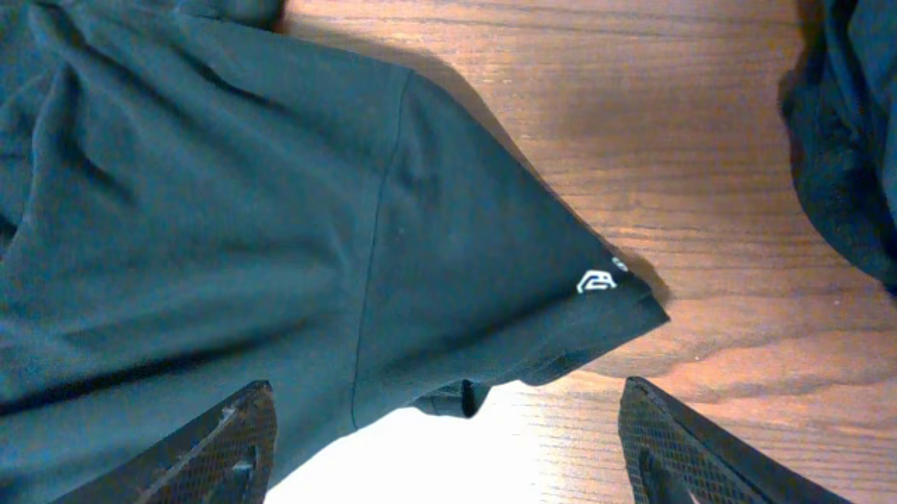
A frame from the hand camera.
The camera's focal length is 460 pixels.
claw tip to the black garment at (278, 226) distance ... 19 centimeters.
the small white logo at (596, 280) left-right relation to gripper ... Right.
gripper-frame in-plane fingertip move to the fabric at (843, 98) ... Right: 17 centimeters and up: 5 centimeters.
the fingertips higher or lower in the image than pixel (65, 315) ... Lower.
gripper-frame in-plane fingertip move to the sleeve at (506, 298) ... Right: 3 centimeters and down: 5 centimeters.
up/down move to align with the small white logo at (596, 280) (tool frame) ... Down: 4 centimeters.
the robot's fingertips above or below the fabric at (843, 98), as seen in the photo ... Below.
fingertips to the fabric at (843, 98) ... 22 centimeters.
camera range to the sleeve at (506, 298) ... 23 centimeters.
